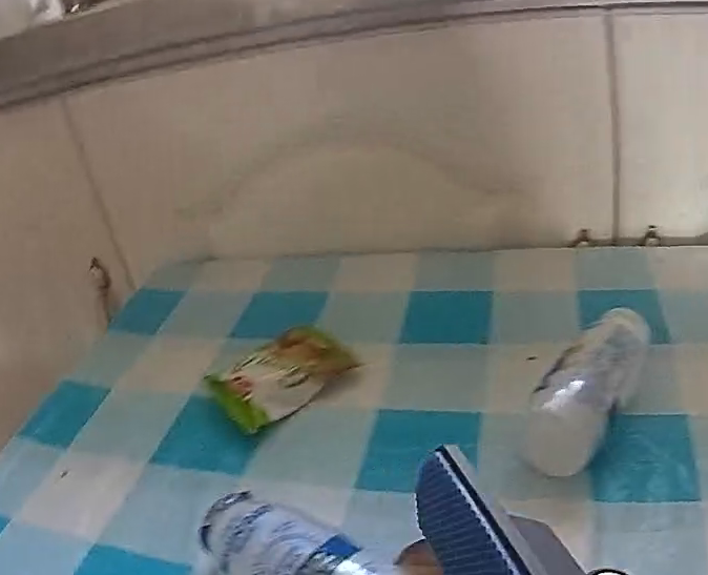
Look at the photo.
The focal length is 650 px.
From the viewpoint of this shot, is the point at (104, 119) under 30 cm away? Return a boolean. false
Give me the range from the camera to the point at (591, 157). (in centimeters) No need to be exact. 42 cm
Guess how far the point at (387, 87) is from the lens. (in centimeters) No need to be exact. 42 cm
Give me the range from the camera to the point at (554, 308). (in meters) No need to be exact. 0.39 m
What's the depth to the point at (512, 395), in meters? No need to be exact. 0.33 m
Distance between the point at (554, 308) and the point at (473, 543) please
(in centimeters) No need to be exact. 32 cm
